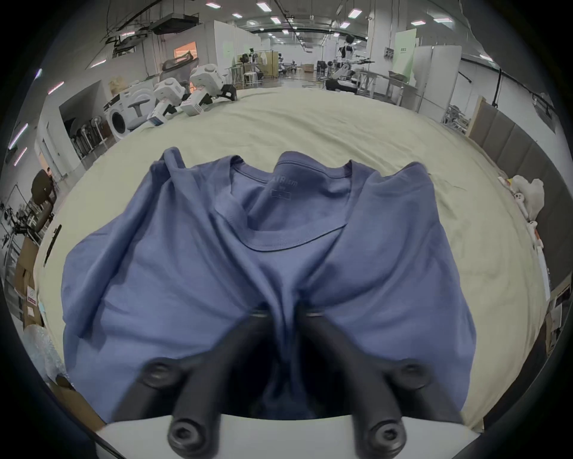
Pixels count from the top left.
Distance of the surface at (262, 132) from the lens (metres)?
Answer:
Roughly 0.264 metres
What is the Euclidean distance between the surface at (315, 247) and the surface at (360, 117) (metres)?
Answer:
Roughly 0.414 metres
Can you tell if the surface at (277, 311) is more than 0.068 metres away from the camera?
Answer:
Yes
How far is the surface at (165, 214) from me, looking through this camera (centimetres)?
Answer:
Roughly 16.9 centimetres
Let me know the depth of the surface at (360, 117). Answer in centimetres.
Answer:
Roughly 35.7 centimetres
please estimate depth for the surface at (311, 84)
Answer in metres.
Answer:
Roughly 3.529 metres
